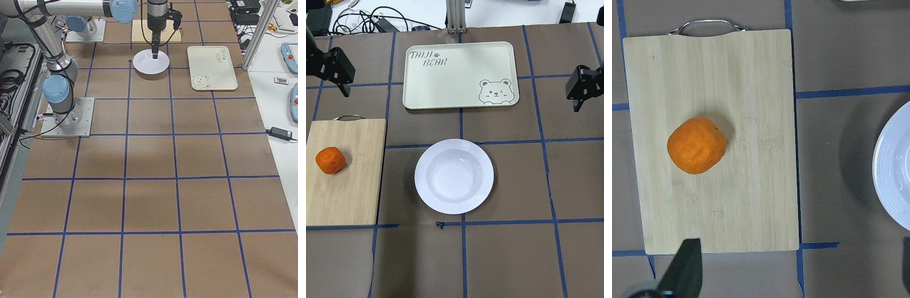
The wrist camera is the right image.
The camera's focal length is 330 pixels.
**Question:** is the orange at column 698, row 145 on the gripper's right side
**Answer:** no

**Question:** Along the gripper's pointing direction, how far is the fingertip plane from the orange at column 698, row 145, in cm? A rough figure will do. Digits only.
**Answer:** 26

